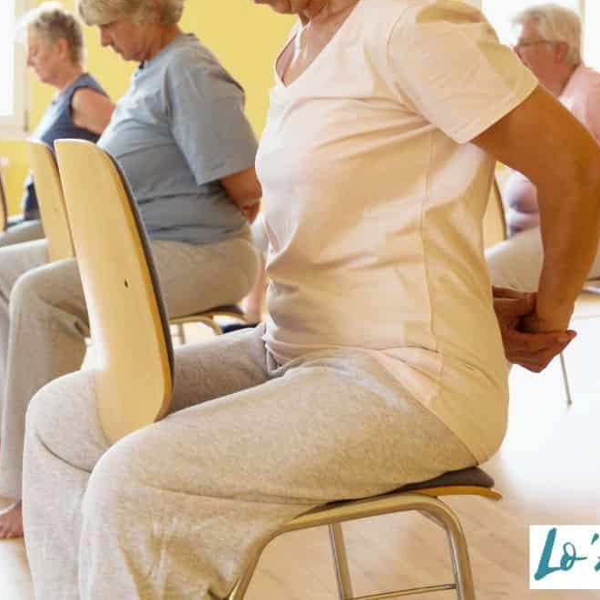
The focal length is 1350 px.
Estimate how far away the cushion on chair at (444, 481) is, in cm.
152.1
